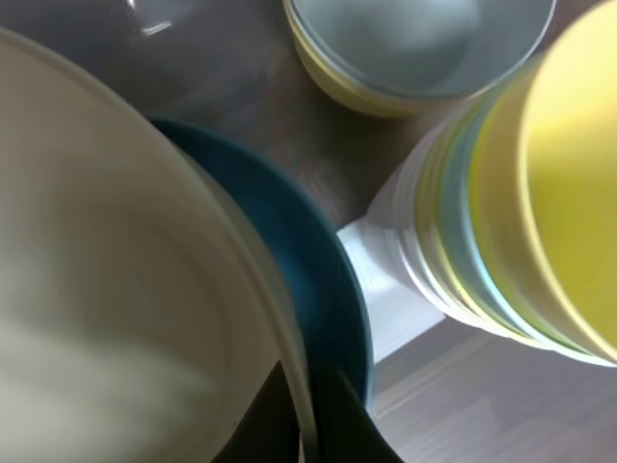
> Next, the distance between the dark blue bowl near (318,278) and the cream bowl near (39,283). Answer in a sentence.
I get 9 cm.
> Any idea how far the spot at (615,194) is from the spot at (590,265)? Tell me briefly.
2 cm or so.
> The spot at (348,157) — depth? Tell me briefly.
Roughly 23 cm from the viewpoint.
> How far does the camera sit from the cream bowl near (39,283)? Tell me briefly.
13 cm.
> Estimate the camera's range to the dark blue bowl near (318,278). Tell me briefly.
Close to 14 cm.
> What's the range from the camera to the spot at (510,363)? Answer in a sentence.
It's about 24 cm away.
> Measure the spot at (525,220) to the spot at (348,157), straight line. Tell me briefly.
Just about 16 cm.
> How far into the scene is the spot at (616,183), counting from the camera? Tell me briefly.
12 cm or so.
